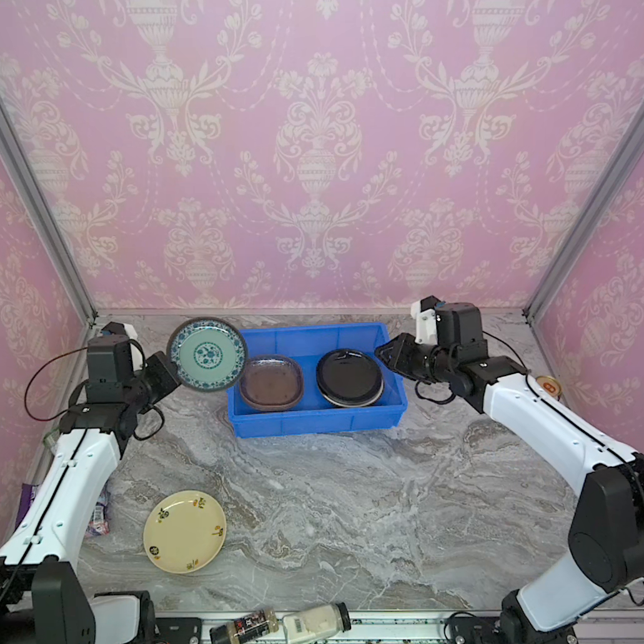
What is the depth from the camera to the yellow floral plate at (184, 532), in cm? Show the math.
Opposite edges: (184, 490), (184, 575)
Real span ≈ 15.3 cm
Span in the image = 575 − 490 = 85 px
Focal length ≈ 460 px
Depth = focal length × real span / span in the image = 460 × 15.3 / 85 = 82.8 cm
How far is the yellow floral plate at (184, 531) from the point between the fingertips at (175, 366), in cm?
30.9
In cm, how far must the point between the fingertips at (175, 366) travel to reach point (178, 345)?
4.6
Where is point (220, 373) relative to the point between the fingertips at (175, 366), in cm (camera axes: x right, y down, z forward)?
8.0, 1.2, 1.5
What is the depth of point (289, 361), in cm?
108.4
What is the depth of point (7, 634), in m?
0.421
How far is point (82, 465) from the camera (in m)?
0.521
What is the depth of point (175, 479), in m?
0.940
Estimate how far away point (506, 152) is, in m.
0.932
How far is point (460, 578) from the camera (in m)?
0.823
